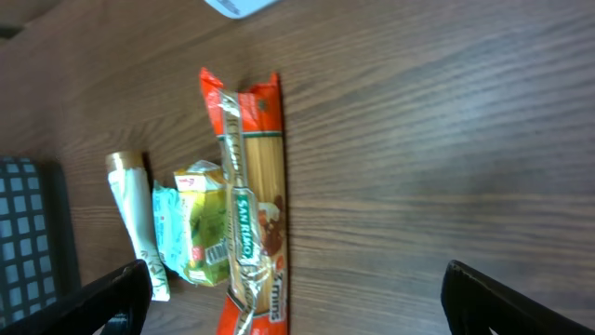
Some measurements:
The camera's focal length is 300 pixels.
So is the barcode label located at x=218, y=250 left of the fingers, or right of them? left
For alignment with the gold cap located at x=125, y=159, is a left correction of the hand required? yep
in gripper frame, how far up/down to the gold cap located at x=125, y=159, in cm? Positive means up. -9.3
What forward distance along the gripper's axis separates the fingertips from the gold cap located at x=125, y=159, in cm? 30.7
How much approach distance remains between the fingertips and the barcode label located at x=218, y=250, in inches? 7.9
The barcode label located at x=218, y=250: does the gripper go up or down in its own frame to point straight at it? down
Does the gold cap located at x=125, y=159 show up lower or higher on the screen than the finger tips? higher
